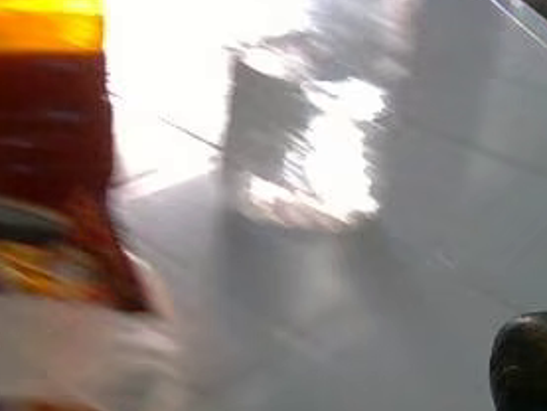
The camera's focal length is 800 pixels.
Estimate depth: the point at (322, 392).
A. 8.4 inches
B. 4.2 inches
A
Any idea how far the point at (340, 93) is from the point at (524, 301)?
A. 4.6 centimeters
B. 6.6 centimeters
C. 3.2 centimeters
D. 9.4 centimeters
D
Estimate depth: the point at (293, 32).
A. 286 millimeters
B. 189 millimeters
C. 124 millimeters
A
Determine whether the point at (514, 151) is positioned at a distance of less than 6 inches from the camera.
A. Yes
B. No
B
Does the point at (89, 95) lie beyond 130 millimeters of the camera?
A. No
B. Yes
B
